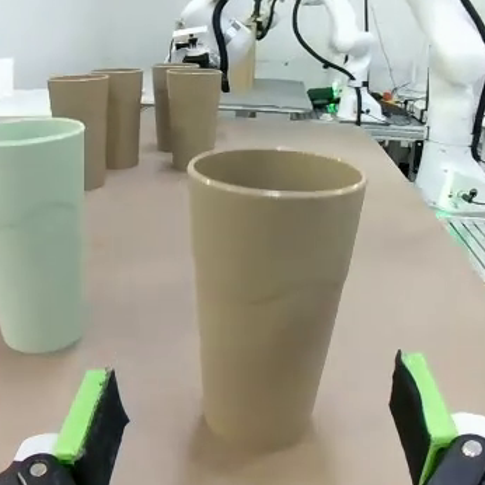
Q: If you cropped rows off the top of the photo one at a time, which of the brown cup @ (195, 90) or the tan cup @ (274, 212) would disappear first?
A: the brown cup
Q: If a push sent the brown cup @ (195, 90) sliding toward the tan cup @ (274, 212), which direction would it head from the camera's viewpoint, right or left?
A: right
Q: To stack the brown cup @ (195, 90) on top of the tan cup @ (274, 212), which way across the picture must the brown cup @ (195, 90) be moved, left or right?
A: right
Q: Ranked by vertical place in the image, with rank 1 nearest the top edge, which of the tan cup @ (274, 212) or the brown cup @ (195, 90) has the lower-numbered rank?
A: the brown cup
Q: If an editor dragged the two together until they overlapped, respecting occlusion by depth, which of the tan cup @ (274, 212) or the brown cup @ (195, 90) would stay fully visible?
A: the tan cup
